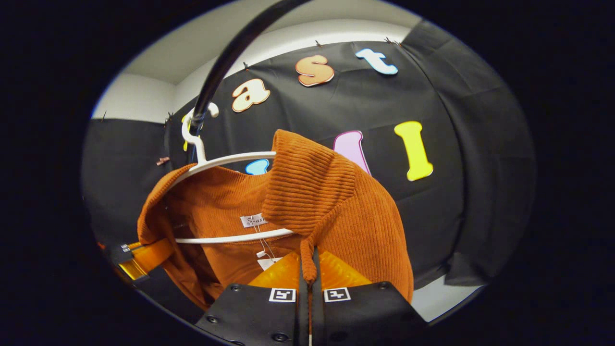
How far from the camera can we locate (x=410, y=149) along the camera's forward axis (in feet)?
1.827

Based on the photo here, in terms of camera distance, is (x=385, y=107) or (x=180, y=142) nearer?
(x=385, y=107)

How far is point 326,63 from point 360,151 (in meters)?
0.603

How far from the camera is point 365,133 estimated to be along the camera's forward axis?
590 millimetres

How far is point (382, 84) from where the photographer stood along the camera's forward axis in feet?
1.898

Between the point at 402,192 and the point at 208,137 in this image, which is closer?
the point at 402,192

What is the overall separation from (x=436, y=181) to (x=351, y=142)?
0.465 m

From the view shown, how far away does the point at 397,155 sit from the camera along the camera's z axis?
1.862 ft

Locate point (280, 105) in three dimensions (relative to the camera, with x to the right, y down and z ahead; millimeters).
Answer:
(-134, -384, 651)

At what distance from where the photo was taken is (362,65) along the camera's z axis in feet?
1.932

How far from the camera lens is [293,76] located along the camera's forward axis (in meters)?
0.644

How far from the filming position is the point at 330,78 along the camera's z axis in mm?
620

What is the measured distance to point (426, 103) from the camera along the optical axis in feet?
1.763

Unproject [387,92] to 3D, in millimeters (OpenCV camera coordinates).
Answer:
(393, -476, 576)

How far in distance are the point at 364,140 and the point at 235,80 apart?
0.862m

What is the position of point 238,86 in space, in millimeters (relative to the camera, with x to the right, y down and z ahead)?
(-420, -608, 681)

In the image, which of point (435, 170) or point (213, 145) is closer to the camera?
point (435, 170)

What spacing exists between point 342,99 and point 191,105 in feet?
3.282

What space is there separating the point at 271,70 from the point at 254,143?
51.8 cm

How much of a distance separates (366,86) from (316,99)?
0.900ft

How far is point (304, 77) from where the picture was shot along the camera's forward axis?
25.09 inches
